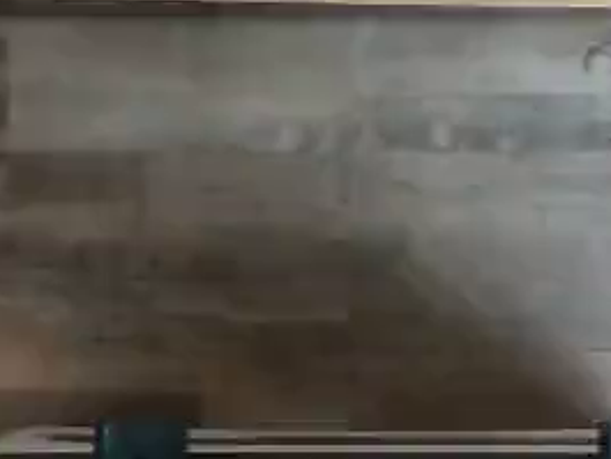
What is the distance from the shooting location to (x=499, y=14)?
996 millimetres

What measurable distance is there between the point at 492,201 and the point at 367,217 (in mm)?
90

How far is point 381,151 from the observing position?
39.15 inches

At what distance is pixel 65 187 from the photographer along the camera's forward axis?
99.9 centimetres

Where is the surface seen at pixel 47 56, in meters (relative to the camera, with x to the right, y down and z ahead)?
(-0.186, -0.125, 1.002)

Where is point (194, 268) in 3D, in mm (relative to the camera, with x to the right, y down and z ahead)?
(-80, 28, 996)

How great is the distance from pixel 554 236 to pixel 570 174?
46 millimetres

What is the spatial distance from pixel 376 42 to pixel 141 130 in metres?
0.180

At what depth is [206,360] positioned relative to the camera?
994 mm

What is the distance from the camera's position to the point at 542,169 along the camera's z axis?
0.992 meters

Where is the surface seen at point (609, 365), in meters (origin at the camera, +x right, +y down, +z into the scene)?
(0.216, 0.096, 0.987)

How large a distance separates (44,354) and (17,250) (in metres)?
0.077

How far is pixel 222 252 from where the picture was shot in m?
0.995

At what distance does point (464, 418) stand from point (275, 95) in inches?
10.53

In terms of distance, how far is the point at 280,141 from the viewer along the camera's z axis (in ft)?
3.268

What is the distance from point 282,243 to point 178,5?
0.612 feet

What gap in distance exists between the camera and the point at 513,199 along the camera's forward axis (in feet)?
3.253

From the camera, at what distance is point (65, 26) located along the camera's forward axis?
1002 millimetres
